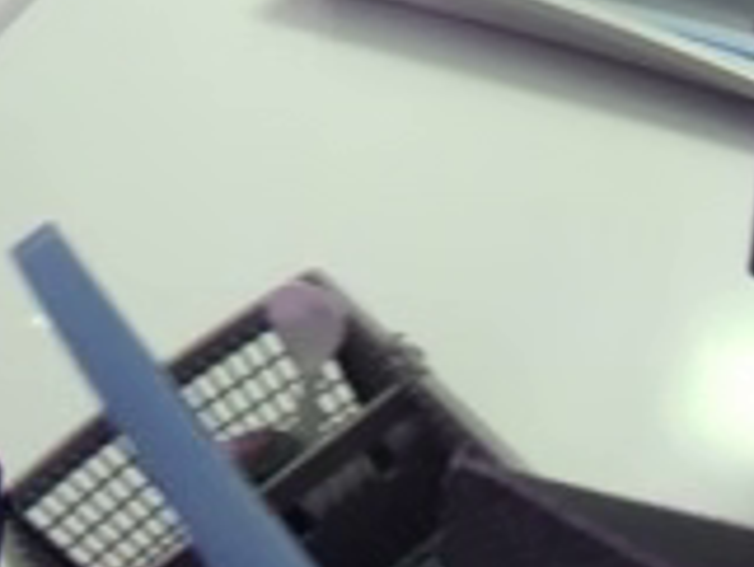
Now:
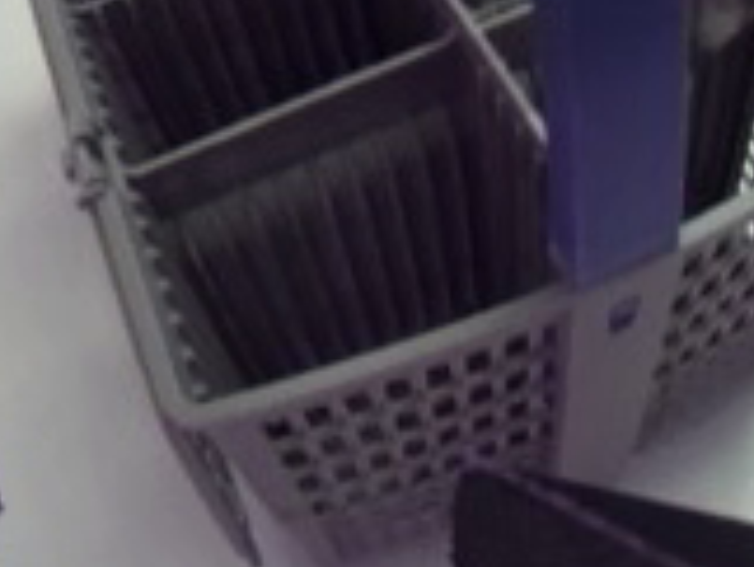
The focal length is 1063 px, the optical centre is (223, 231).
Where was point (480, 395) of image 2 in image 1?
out of view
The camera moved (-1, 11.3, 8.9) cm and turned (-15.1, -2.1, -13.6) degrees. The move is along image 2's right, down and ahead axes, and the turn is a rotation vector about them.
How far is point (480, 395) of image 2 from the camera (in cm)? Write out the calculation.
Match in image 1: out of view, so can't triangulate
Depth by eye ≈ 18.5 cm
